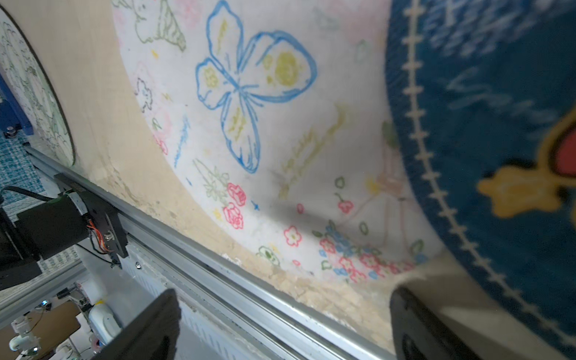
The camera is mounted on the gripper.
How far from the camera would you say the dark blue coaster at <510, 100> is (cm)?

5.5

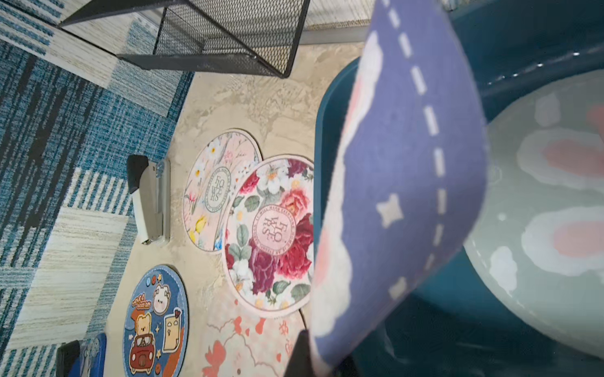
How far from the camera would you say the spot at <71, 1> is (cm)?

47.6

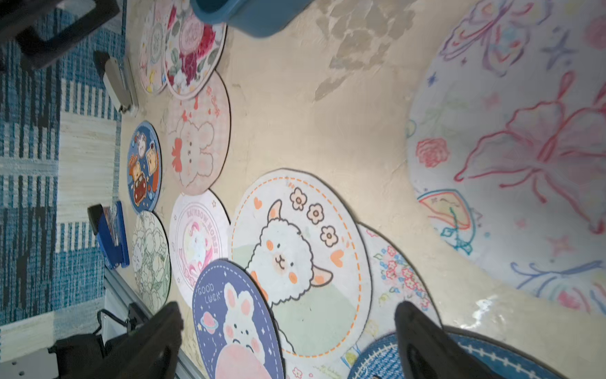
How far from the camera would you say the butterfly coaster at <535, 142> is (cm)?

13.9

